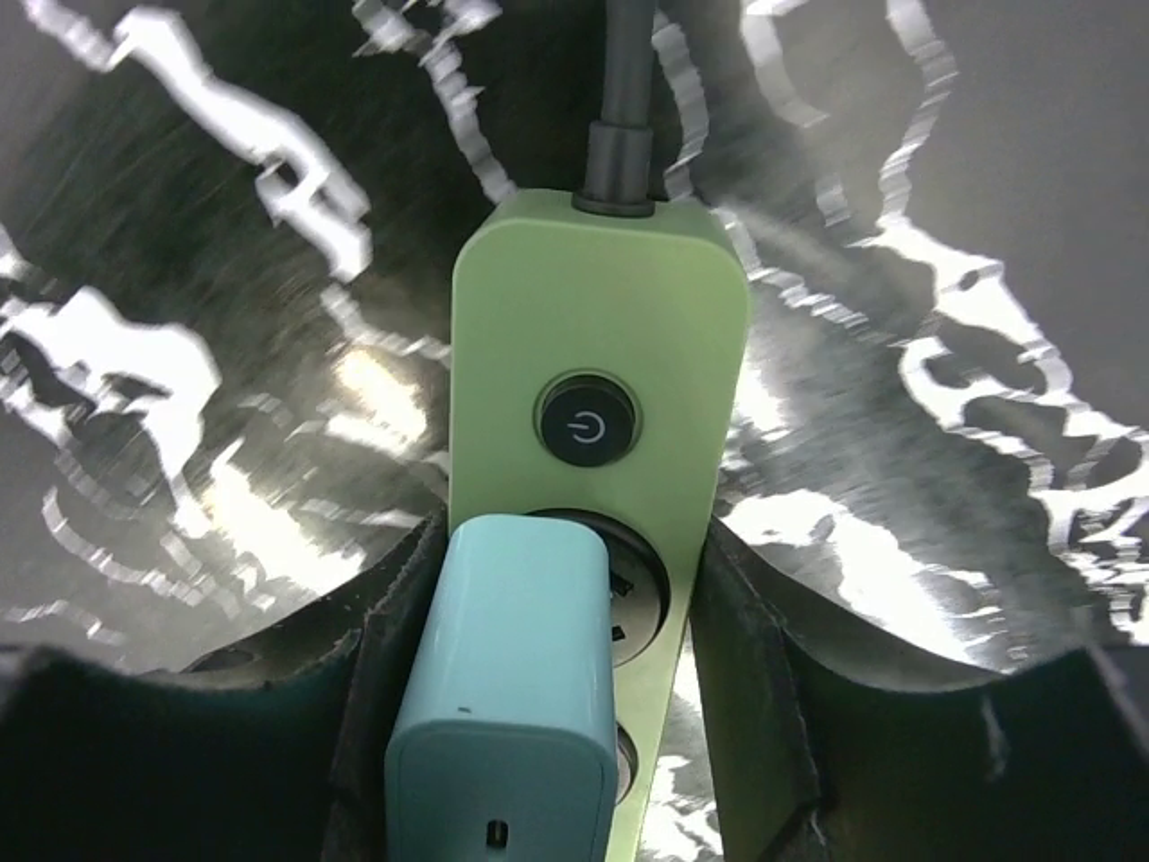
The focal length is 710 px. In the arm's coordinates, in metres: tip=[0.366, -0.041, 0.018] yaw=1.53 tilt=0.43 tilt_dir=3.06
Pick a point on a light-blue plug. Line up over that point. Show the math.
Light-blue plug: pixel (505, 744)
Where the gripper would land: (573, 530)
Error right in the picture ≈ -0.009 m
Error up in the picture ≈ 0.017 m, ignoring height (the point only appears below the landing spot because of the viewpoint)
Picture right, in the arm's axes = (cos(yaw), sin(yaw)) = (cos(1.53), sin(1.53)) = (0.041, 0.999)
Picture up, in the arm's axes = (-sin(yaw), cos(yaw)) = (-0.999, 0.041)
Move = error right * picture right + error up * picture up = -0.009 * (0.041, 0.999) + 0.017 * (-0.999, 0.041) = (-0.017, -0.008) m
Goal = tip + move = (0.366, -0.041) + (-0.017, -0.008) = (0.349, -0.049) m
Length of the move = sqrt((-0.017)^2 + (-0.008)^2) = 0.019 m
Lined up before moving (within 0.02 m)? 0.019 < 0.02, so yes
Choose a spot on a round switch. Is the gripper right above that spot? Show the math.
Round switch: pixel (587, 422)
Where the gripper would land: (573, 530)
Error right in the picture ≈ 0.003 m
Error up in the picture ≈ 0.035 m
Picture right, in the arm's axes = (cos(yaw), sin(yaw)) = (cos(1.53), sin(1.53)) = (0.041, 0.999)
Picture up, in the arm's axes = (-sin(yaw), cos(yaw)) = (-0.999, 0.041)
Move = error right * picture right + error up * picture up = 0.003 * (0.041, 0.999) + 0.035 * (-0.999, 0.041) = (-0.035, 0.004) m
Goal = tip + move = (0.366, -0.041) + (-0.035, 0.004) = (0.331, -0.037) m
Length of the move = sqrt((-0.035)^2 + 0.004^2) = 0.035 m
Lined up (within 0.02 m)? 0.035 >= 0.02, so no
